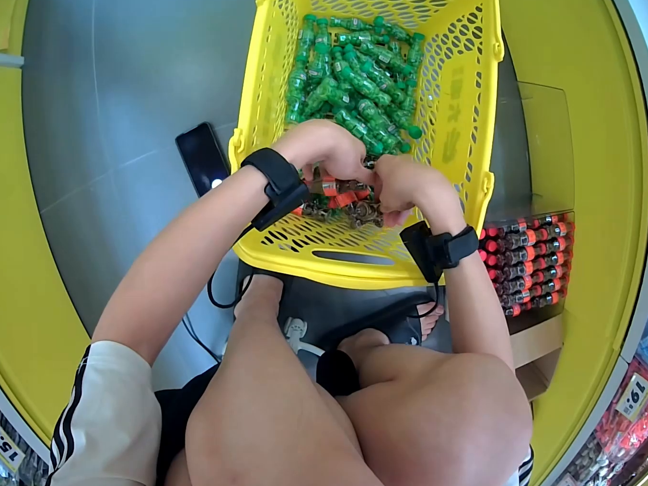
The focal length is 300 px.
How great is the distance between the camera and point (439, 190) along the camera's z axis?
10.88 inches

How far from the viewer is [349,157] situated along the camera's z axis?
297 millimetres

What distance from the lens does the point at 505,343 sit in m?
0.272

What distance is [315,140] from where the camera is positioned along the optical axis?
0.847ft

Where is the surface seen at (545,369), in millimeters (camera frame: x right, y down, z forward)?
(575, 305, 543)

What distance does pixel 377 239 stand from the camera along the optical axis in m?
0.444

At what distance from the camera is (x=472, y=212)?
0.341 m

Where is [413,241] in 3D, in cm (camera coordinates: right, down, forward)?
(10.5, -0.3, 33.6)

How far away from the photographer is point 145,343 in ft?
0.653

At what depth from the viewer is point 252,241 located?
14.11 inches

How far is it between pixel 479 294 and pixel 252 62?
13.55 inches

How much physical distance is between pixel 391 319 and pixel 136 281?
0.526 metres

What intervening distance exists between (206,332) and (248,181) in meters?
0.520

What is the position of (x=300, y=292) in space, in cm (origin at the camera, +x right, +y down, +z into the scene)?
(-4.8, 10.2, 60.9)

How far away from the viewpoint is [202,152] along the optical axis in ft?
1.631
